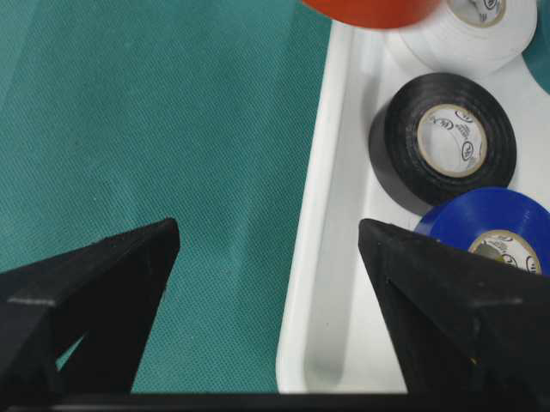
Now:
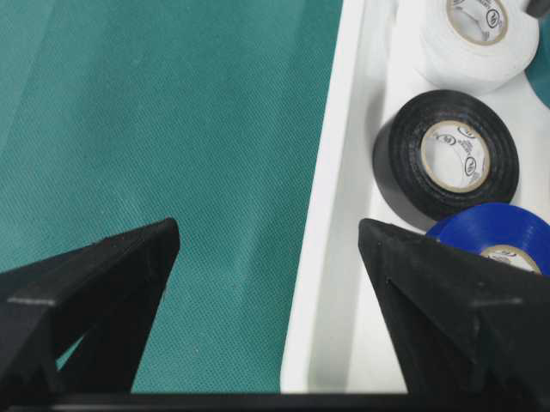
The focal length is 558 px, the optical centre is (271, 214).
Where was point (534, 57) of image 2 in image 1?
[533, 38]
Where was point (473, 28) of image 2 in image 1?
[471, 10]
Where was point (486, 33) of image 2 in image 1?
[484, 15]
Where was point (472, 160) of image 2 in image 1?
[469, 145]
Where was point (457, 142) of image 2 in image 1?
[455, 126]
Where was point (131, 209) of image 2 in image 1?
[124, 196]
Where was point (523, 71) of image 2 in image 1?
[521, 54]
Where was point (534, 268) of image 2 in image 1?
[530, 253]
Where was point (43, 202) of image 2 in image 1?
[34, 188]
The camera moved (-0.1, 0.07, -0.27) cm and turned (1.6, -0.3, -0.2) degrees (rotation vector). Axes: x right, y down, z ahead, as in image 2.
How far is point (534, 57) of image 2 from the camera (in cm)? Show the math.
Same point in image 1: (533, 38)
Lens distortion: small
Corrected for the turn = (533, 38) rotated by (-1.6, 0.3, 0.2) degrees = (535, 55)
Shift in y = 55 - 57 = -2 px, too small to triangulate
Depth by eye: about 31.0 cm
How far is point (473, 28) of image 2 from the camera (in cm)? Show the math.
Same point in image 1: (471, 10)
Lens distortion: small
Corrected for the turn = (471, 10) rotated by (-1.6, 0.3, 0.2) degrees = (473, 28)
Shift in x = 473 - 473 = 0 px, too small to triangulate
Depth by eye: about 30.5 cm
